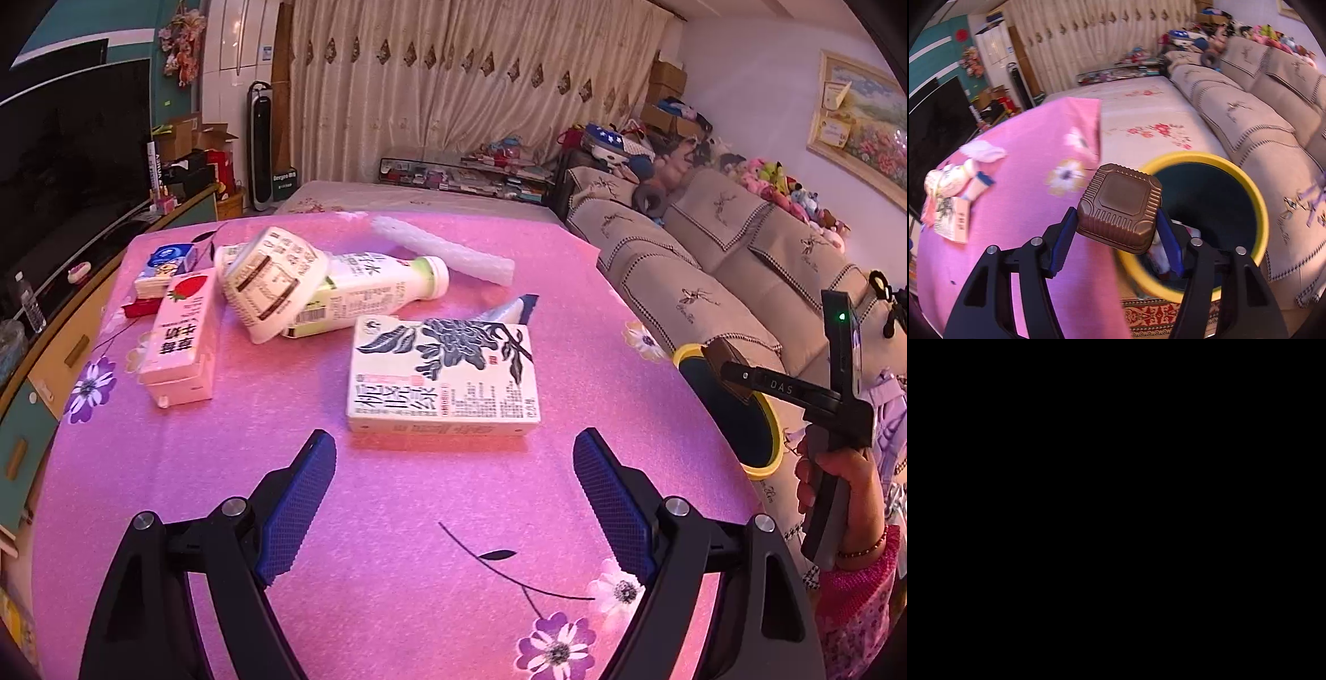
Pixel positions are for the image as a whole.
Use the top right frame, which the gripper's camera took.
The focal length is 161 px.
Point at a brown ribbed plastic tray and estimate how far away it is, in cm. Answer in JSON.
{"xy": [1120, 206], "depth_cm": 11.3}
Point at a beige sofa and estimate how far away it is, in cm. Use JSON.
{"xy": [1248, 117], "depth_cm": 60.0}
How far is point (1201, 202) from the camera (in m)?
0.30
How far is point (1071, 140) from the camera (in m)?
0.25
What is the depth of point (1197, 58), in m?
1.32
